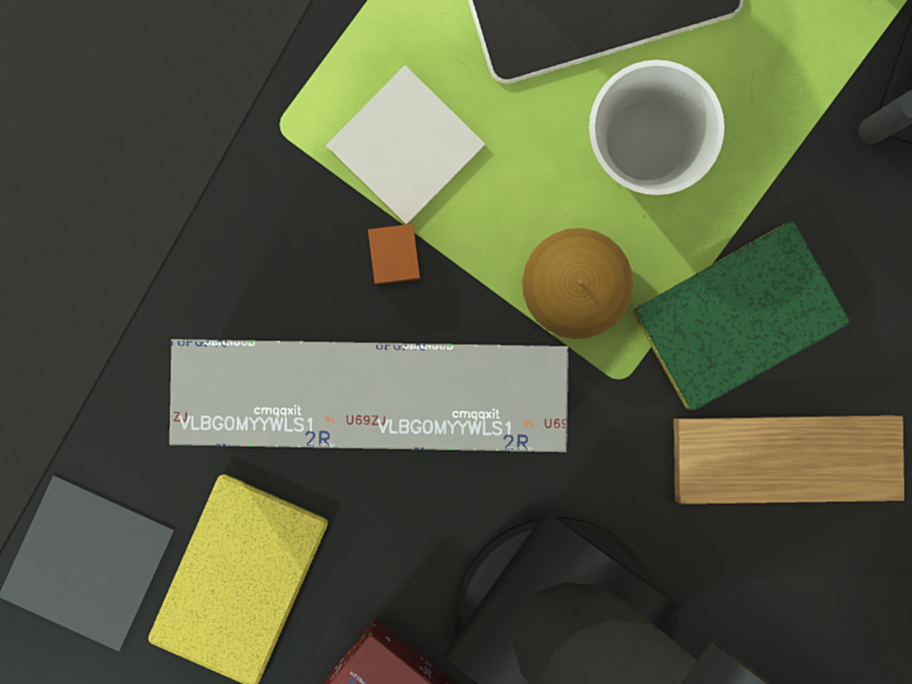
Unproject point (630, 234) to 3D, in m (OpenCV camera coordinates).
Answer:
(0.102, -0.063, 2.021)

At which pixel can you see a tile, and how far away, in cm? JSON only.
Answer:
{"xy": [405, 144], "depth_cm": 201.4}

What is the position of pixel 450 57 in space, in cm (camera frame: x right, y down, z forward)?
(-0.3, -16.7, 202.2)

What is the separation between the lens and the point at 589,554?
188.7cm

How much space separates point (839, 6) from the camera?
6.635 ft

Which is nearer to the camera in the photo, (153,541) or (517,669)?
(517,669)

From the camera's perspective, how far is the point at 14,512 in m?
2.958

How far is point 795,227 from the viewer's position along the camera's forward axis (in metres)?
1.984

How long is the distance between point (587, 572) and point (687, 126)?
0.286m

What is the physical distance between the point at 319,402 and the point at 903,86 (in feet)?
1.579

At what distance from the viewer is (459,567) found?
6.627 ft

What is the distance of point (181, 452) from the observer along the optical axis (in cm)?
202.1

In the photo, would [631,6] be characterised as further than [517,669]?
Yes

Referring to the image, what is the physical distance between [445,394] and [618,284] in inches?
11.09

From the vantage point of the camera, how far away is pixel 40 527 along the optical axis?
2.016 metres

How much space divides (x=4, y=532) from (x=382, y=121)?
104.6 cm

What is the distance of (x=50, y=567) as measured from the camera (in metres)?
2.015

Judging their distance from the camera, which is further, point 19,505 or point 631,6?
point 19,505
